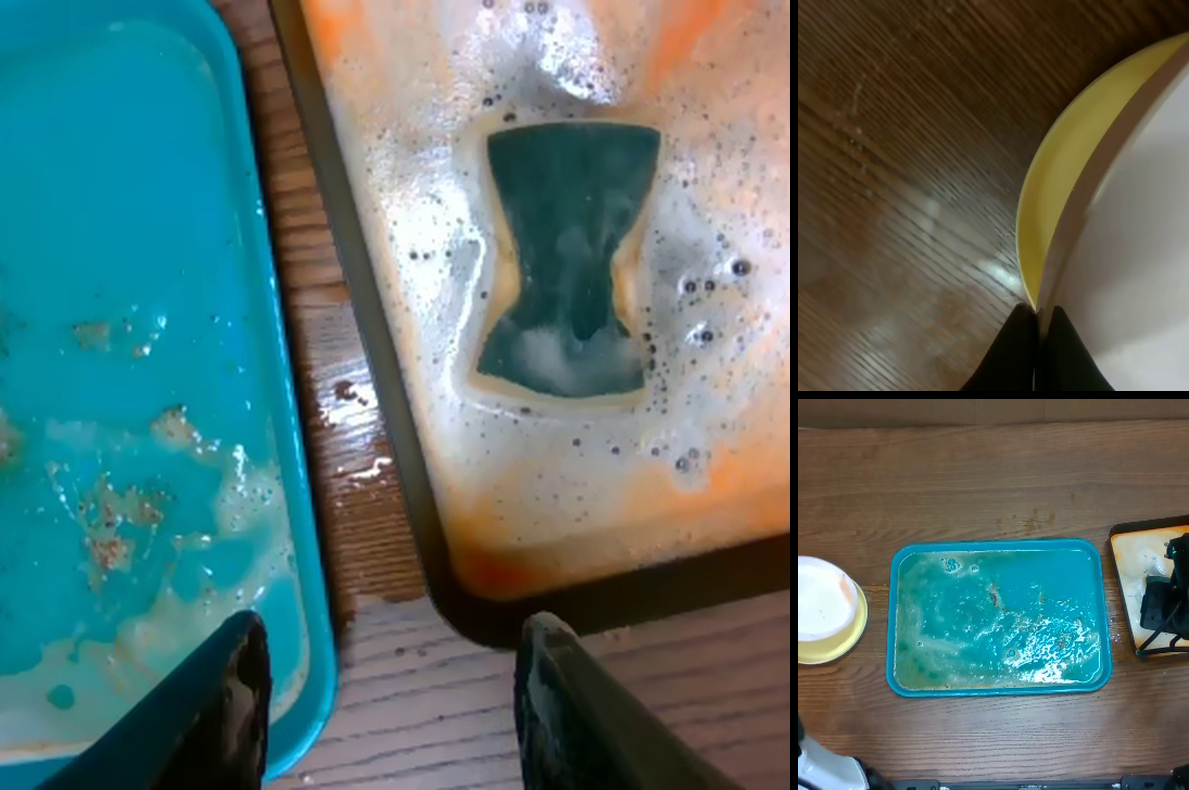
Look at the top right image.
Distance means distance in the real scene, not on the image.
As the crow flies, point (953, 263) to point (962, 95) is 10 centimeters.
Of point (871, 345) and point (1181, 198), the camera is closer to point (1181, 198).
The segment joining point (940, 241) and point (1056, 309) has a length of 14 centimeters.
The depth of point (940, 241) is 22 centimeters.
The 3D distance between point (835, 82) and point (871, 345) comes to 17 centimeters.
The estimated depth of point (835, 82) from the camera is 20 centimeters.
Looking through the camera, point (1056, 309) is about 9 centimeters away.
